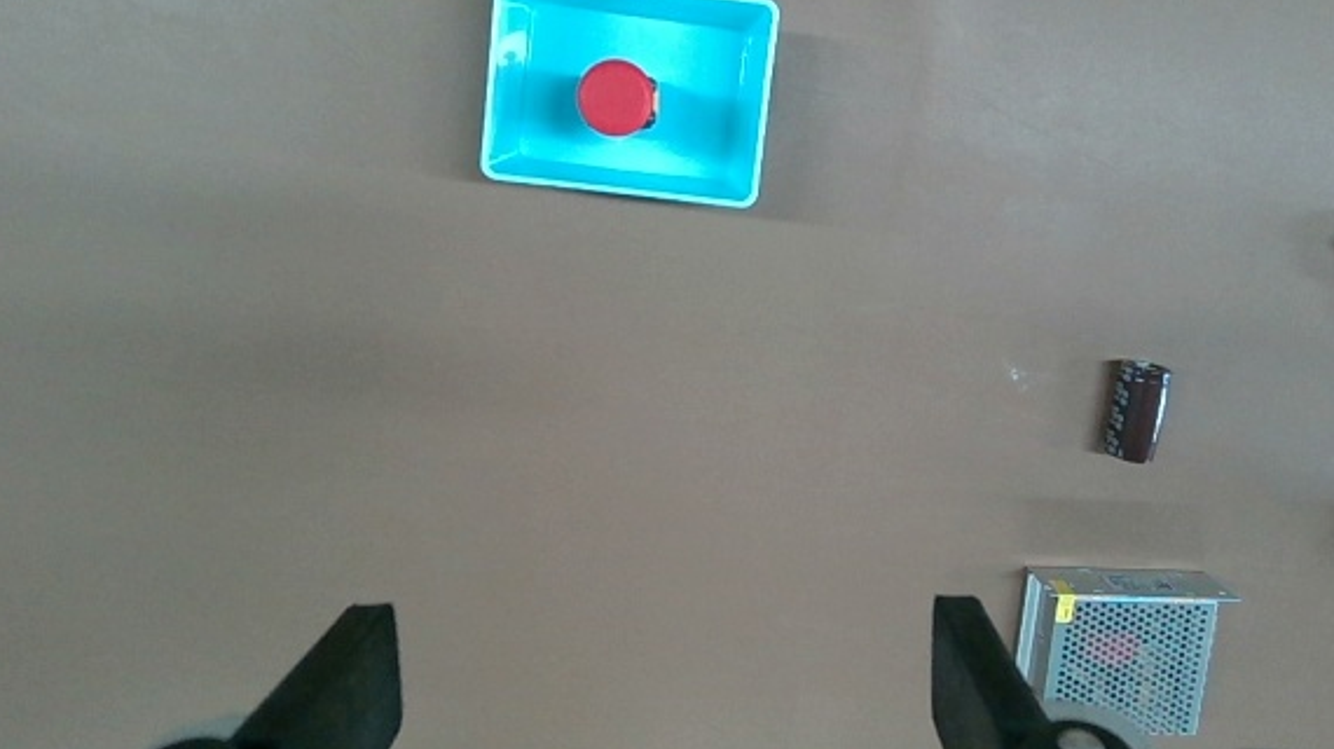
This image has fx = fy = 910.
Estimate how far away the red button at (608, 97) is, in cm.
45.5
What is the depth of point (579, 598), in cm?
58.3
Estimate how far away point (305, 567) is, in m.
0.565
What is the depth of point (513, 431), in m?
0.562
